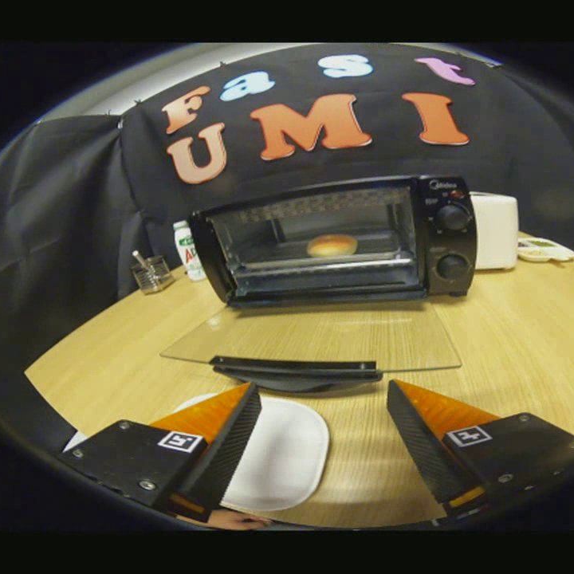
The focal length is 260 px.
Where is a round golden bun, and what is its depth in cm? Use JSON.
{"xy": [332, 244], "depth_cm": 36.7}
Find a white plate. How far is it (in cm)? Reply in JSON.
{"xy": [282, 454], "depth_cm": 14.6}
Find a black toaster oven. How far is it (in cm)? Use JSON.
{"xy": [450, 239], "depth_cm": 26.3}
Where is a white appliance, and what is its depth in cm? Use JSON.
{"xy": [497, 230], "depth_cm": 32.7}
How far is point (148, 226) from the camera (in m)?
1.013
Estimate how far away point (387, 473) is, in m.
0.123
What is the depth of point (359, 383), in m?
0.207
